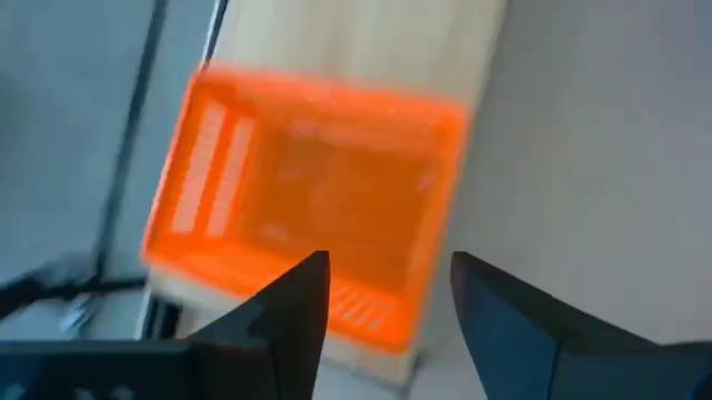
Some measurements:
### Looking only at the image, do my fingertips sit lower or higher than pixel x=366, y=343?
higher

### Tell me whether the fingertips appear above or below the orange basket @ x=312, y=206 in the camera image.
below

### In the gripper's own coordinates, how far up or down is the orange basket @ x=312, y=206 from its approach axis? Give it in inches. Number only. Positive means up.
-1.2

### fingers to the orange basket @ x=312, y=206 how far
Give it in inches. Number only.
5.6

